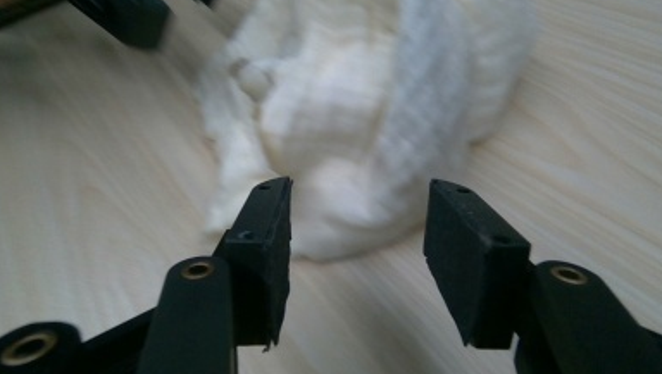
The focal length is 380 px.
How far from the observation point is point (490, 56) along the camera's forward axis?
0.145 metres

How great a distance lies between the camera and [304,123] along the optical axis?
0.119 metres

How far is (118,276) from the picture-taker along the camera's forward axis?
153 mm

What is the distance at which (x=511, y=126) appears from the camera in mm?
171

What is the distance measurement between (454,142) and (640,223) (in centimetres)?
7.8

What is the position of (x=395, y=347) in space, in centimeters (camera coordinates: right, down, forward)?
(2.2, 5.4, 12.7)

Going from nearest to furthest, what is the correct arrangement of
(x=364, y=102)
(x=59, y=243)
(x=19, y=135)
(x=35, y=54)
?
(x=364, y=102)
(x=59, y=243)
(x=19, y=135)
(x=35, y=54)

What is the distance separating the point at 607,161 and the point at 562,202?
0.030 metres

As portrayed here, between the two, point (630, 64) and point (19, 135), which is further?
point (19, 135)

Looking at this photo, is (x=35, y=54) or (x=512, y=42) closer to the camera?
(x=512, y=42)

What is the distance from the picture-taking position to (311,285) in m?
0.142

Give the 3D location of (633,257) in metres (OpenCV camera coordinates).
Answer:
(0.107, 0.025, 0.135)

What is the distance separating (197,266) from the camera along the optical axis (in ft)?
0.213

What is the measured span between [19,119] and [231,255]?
233 mm

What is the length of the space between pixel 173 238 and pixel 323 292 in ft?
0.228

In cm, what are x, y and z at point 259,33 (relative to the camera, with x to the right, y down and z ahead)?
(-3.2, -6.8, 16.2)

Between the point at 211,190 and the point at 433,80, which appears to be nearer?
the point at 433,80

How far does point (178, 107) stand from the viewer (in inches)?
8.02

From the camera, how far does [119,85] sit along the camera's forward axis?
0.726ft

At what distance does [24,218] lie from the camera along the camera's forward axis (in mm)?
175

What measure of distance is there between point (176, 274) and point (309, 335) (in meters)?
0.081

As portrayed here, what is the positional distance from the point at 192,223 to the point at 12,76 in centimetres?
19.6

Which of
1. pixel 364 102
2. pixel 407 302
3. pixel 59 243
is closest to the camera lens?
pixel 364 102
